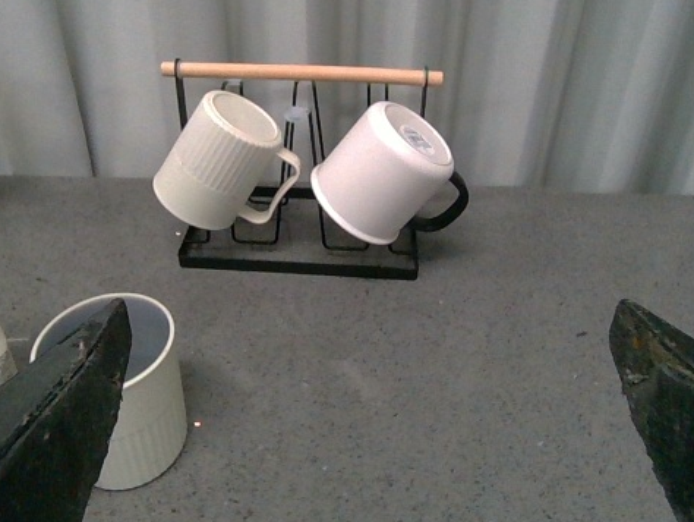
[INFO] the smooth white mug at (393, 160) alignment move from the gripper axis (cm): 5 right, 14 down
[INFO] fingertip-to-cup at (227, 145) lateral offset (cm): 8 left
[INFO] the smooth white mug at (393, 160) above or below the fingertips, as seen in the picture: above
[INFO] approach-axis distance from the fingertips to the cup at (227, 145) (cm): 34
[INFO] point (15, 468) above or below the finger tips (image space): below
